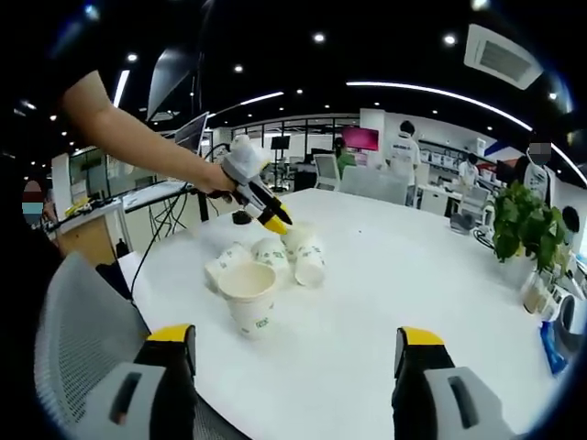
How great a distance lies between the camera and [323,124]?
4856 mm

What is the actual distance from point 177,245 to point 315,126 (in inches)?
216.96

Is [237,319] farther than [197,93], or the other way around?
[197,93]

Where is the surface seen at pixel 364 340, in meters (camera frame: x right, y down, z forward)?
(0.103, 0.154, 0.240)

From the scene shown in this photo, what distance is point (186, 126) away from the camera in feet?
1.980

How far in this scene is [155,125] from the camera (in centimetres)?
397.4

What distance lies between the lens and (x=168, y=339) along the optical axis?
7.5 cm

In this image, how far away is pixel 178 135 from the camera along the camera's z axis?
0.663 meters

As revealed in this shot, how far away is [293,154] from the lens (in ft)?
17.138

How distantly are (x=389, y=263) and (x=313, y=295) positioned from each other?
230 millimetres

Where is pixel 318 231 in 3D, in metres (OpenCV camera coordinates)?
(0.079, -0.013, 0.615)

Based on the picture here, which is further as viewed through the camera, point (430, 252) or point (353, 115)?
point (353, 115)

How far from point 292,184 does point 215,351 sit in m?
5.073

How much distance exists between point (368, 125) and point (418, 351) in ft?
17.525

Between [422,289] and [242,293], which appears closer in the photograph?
[242,293]

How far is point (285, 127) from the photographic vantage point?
16.485 feet

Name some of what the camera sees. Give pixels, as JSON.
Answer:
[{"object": "bare outstretched forearm", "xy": [129, 141]}]

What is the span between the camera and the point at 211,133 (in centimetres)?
501.4
